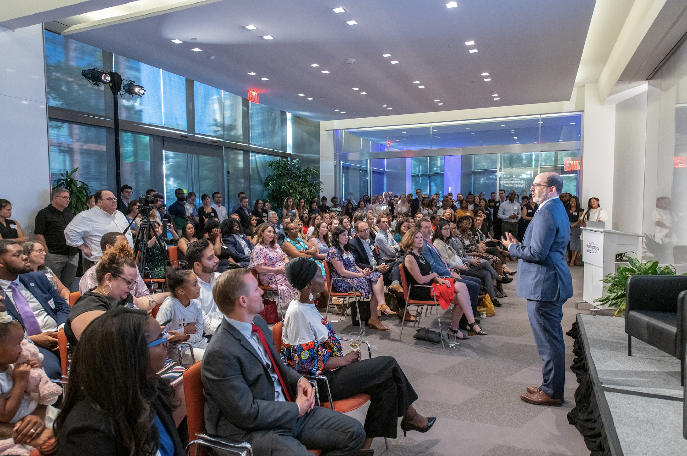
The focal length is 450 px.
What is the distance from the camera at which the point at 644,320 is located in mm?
3533

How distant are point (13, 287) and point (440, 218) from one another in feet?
19.3

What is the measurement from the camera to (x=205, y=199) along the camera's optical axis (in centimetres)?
945

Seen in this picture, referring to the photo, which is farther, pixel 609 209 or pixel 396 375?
pixel 609 209

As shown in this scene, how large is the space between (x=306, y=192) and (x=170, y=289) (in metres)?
10.8

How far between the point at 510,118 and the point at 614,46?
5.06 metres

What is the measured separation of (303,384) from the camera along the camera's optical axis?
87.0 inches

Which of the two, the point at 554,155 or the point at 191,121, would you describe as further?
the point at 554,155

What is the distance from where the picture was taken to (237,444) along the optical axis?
5.98 ft

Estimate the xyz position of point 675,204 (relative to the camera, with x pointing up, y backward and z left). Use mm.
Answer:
(327, -6223, -4610)

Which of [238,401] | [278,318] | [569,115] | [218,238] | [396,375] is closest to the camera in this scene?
[238,401]

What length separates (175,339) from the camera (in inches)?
108

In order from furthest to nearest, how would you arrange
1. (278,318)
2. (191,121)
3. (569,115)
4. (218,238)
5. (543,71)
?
(569,115)
(191,121)
(543,71)
(218,238)
(278,318)

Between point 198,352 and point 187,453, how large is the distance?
4.04 ft

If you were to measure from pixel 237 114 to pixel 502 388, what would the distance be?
1093 centimetres

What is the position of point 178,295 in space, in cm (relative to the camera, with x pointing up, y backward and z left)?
(-47, -312, 115)

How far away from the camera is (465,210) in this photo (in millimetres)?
11805

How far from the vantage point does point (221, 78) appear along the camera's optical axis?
968cm

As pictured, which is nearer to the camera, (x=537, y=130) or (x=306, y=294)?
(x=306, y=294)

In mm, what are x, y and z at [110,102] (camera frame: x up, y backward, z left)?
(2529, -9055, 4702)

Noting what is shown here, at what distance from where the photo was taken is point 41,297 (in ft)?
10.9

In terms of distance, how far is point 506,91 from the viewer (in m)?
10.9

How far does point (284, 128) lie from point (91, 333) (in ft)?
45.7
